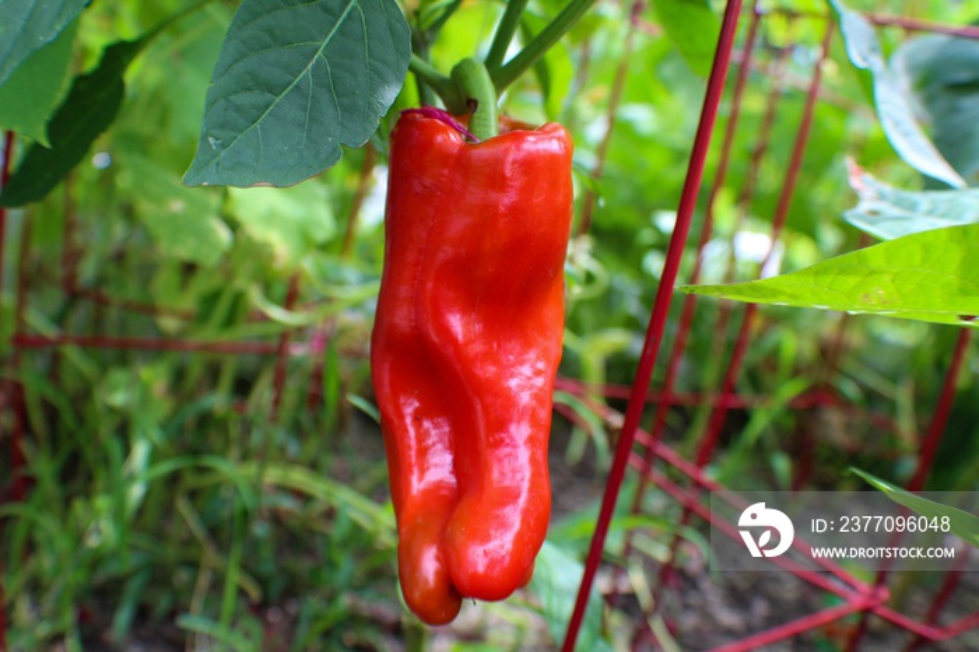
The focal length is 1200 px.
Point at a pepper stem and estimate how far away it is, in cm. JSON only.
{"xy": [477, 97], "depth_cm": 32.6}
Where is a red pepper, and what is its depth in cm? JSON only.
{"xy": [472, 354], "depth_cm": 32.6}
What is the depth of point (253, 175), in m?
0.29
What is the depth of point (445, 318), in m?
0.33
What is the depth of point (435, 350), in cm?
32.7
